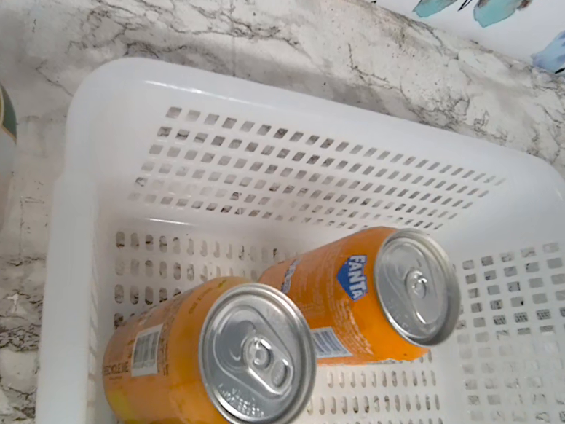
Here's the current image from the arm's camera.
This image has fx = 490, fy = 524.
Which is closer: the point at 517,395, the point at 310,124? Reply in plain English.
Answer: That would be the point at 310,124.
From the camera, how far is the point at 10,228? Reply in plain English.
Answer: Approximately 0.257m.
Checking: how far is the point at 44,119 from my camera right now? Reply in plain English.
Answer: Depth: 0.290m.
Please report the distance between the lens and the point at 373,82. Reply in plain English.
Answer: Depth: 0.481m.
How far does the point at 508,60 lie from the point of view of this shot? Reply in plain English.
Answer: Looks like 0.626m.
Less than 0.5m from the camera: is that where the point at 192,181 is?
Answer: yes
Calculate the distance from the point at 44,119 to the point at 373,82. Reply in plain English.
Answer: My estimate is 0.305m.
